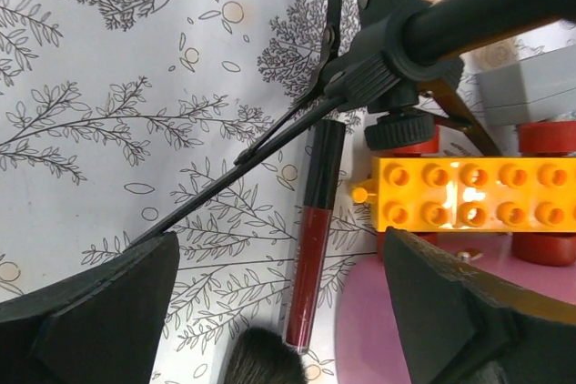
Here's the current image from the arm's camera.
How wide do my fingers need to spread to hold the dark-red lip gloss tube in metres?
0.013m
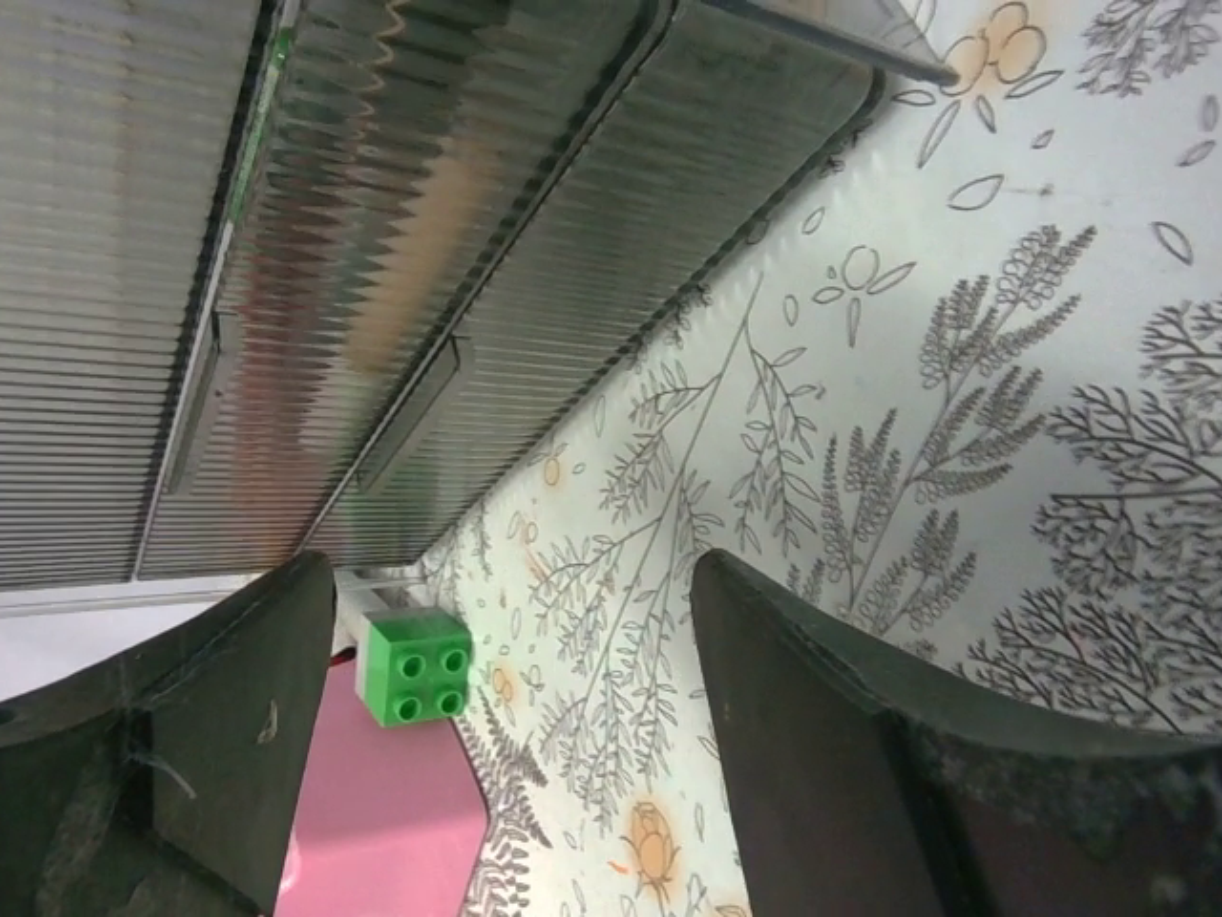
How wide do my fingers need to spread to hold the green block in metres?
0.038m
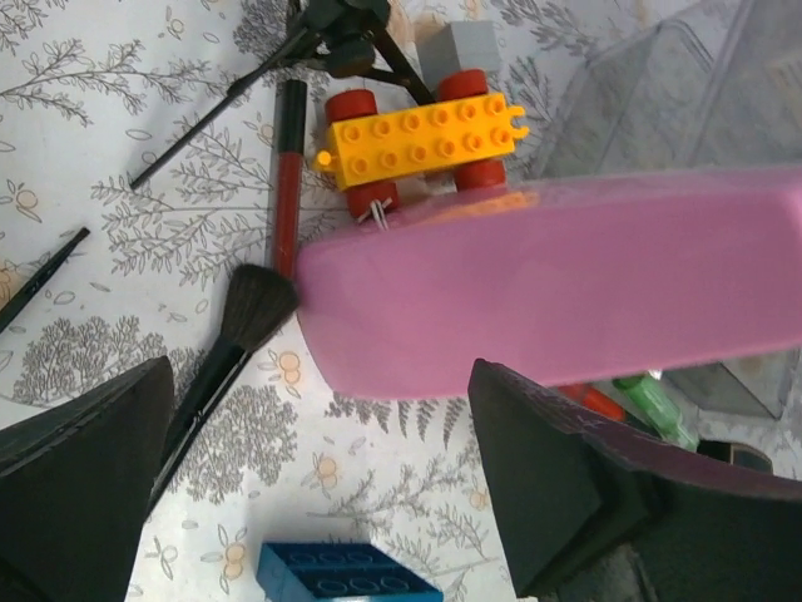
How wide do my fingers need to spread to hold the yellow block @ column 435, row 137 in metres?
0.032m
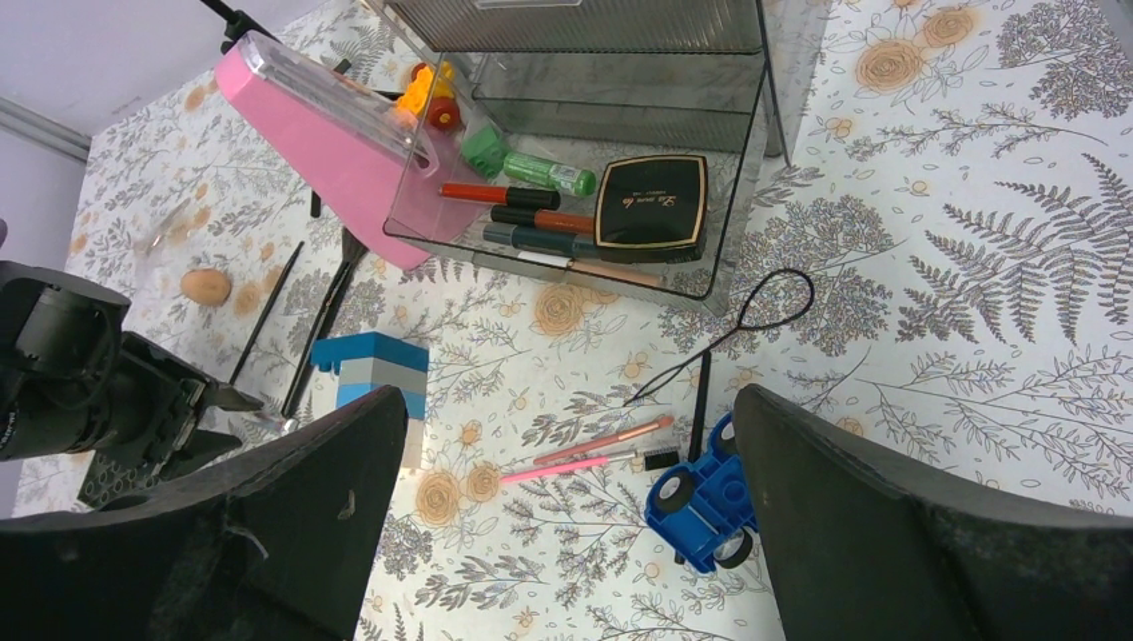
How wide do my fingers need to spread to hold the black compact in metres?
0.064m
